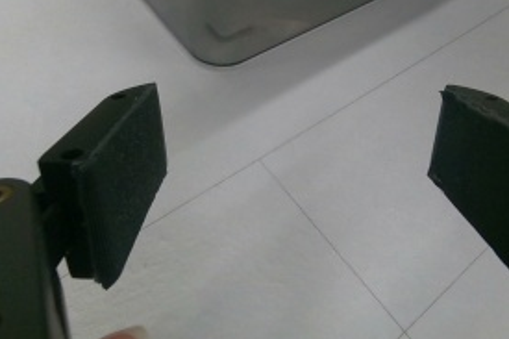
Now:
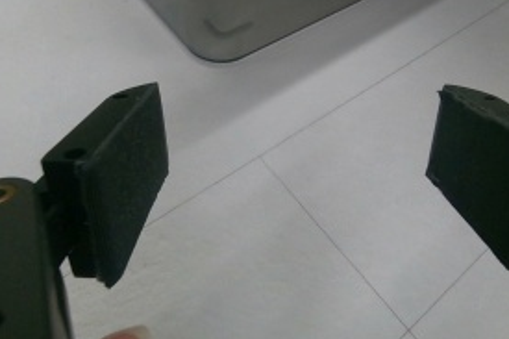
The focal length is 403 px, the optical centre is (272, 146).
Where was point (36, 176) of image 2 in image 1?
[33, 177]
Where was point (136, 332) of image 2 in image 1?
[134, 332]
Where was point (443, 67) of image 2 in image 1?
[441, 72]
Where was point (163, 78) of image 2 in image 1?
[163, 80]
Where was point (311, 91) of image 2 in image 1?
[311, 95]
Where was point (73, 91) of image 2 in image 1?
[75, 93]
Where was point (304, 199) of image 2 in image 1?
[303, 201]
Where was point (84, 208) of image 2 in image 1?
[86, 206]
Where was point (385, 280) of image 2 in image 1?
[383, 283]
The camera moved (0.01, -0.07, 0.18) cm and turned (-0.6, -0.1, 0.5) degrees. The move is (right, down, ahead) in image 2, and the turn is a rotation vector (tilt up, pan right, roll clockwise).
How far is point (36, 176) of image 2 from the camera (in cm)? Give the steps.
Match in image 1: (33, 177)
Lens distortion: small
With the camera's turn undone = (33, 177) rotated by (0.6, 0.1, -0.5) degrees = (34, 175)
Disparity in x = 34 - 36 = -2 px, too small to triangulate
Depth by eye ≈ 17.3 cm
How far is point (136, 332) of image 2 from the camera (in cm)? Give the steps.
Match in image 1: (134, 332)
Lens distortion: small
With the camera's turn undone = (134, 332) rotated by (0.6, 0.1, -0.5) degrees = (137, 328)
Disparity in y = 328 - 332 = -4 px, too small to triangulate
Depth by eye ≈ 14.4 cm
